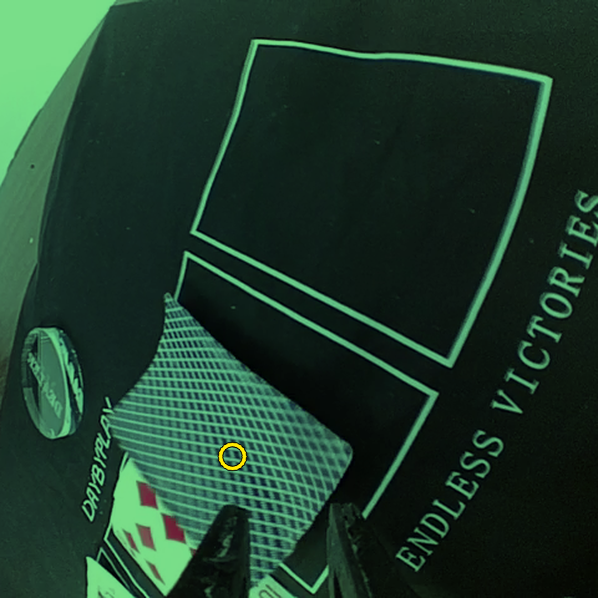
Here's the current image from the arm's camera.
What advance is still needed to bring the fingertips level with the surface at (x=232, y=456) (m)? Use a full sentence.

Projected onto the approach axis, the distance from the fingertips to the surface at (x=232, y=456) comes to 0.022 m.

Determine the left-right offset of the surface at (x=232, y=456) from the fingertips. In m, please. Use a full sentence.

Measured left/right from the fingertips, the surface at (x=232, y=456) sits 0.015 m left.

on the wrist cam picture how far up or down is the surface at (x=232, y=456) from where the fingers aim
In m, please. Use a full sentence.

To line the gripper up with the surface at (x=232, y=456) in its own frame, it must move 0.002 m up.

